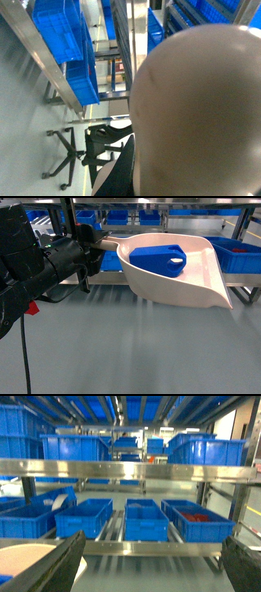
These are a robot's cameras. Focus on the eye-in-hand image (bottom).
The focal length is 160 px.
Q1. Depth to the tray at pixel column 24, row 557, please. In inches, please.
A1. About 13 inches.

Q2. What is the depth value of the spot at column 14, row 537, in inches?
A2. Depth: 48 inches.

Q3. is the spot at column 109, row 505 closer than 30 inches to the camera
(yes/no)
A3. no

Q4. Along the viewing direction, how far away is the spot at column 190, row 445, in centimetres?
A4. 101 centimetres, roughly.

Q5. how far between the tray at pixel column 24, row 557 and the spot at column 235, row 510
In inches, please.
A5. Looks like 54 inches.

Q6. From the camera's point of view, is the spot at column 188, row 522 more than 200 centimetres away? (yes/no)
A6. no

